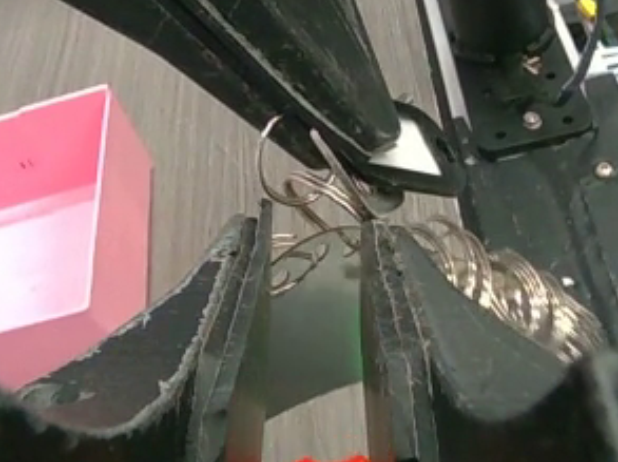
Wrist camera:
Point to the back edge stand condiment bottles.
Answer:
back edge stand condiment bottles not visible
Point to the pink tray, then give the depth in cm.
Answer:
x=11, y=231, 55.9 centimeters
